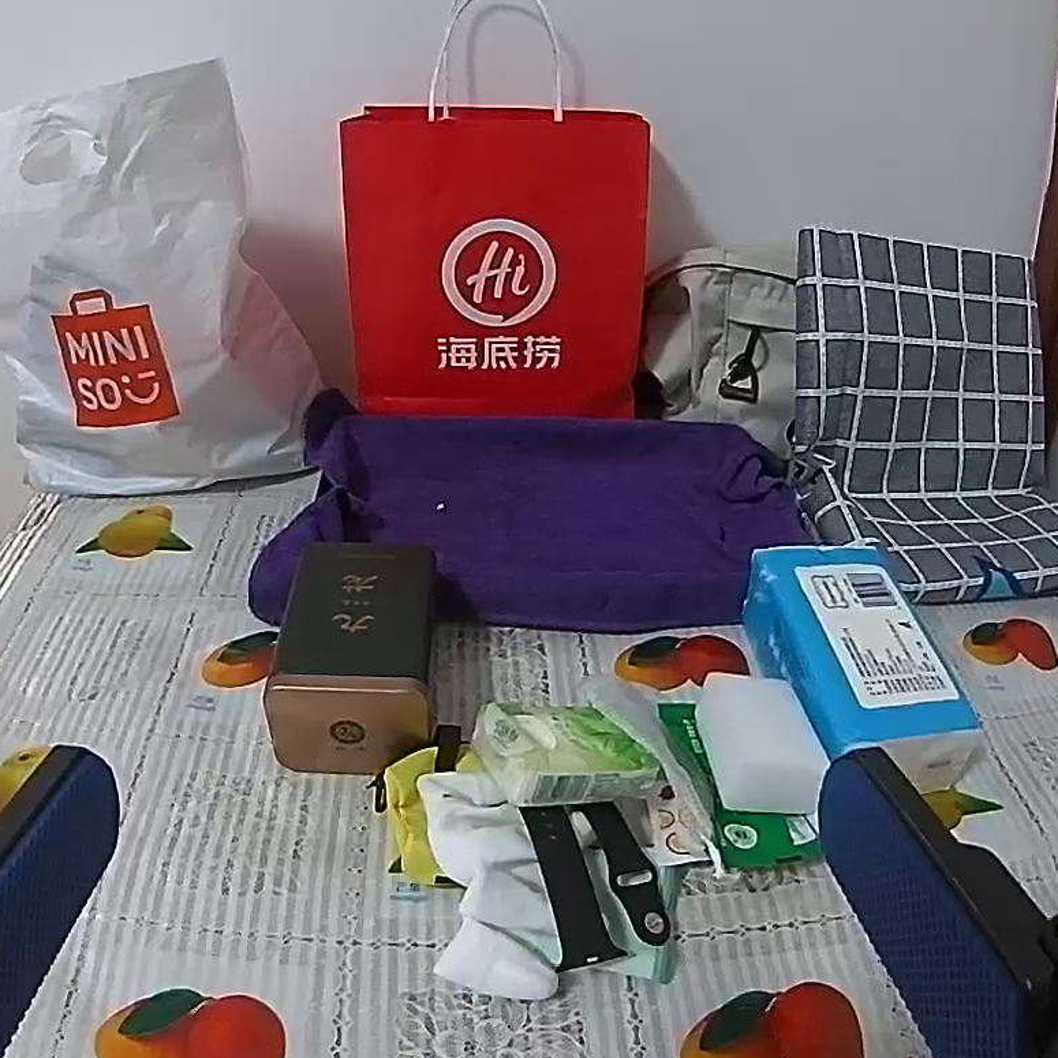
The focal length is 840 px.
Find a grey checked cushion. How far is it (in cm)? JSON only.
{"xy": [924, 402], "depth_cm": 61.6}
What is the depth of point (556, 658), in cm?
49.7
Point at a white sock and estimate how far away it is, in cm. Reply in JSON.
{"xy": [488, 879], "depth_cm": 32.1}
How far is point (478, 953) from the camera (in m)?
0.312
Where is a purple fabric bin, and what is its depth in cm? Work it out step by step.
Pixel: (556, 518)
Opposite edges: (301, 509), (806, 523)
Apparent span = sqrt((806 - 301)^2 + (523 - 509)^2) = 505 px
Physical span: about 35.0 cm
Distance from the camera = focal length * physical span / apparent span = 840 * 35.0 / 505 = 58.2 cm
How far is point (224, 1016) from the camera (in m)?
0.300
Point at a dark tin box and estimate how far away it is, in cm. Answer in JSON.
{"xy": [358, 661], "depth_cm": 40.4}
